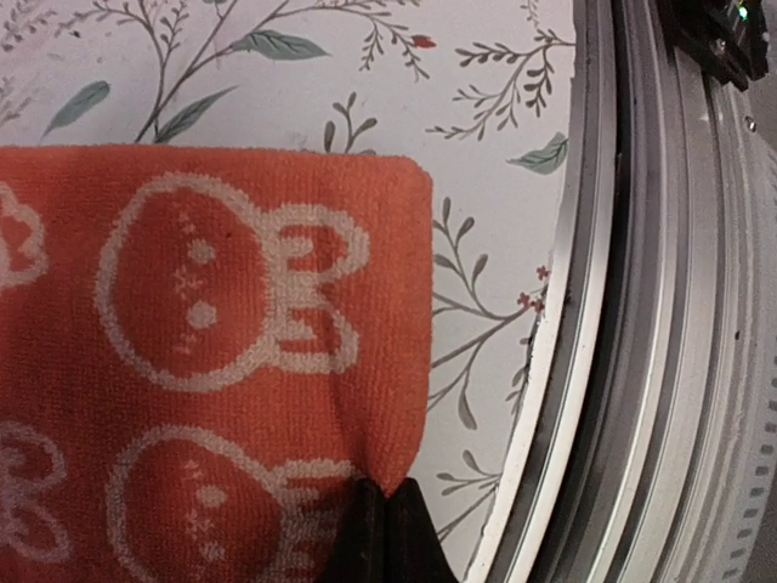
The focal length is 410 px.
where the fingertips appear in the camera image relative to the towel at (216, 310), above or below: Below.
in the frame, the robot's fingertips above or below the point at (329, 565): Above.
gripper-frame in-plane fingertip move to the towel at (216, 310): Left by 3.7 centimetres / up by 4.6 centimetres.
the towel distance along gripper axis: 1.2 centimetres.
